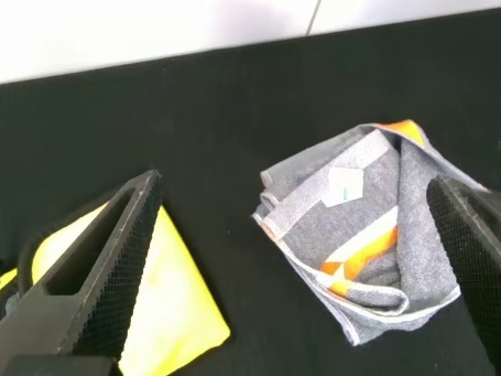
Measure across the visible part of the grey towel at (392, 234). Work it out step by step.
Actual size: about 19.8 cm
Edges: (321, 142), (446, 304)
Size in the image = sqrt((446 - 321)^2 + (304 - 142)^2) = 205 px
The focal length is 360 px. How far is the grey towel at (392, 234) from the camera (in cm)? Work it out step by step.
Depth = focal length * actual size / size in the image = 360 * 19.8 / 205 = 34.8 cm
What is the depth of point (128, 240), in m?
0.094
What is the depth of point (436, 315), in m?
0.355
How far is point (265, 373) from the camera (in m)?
0.315
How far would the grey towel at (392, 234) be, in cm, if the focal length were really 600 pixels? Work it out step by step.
Depth = focal length * actual size / size in the image = 600 * 19.8 / 205 = 58.0 cm
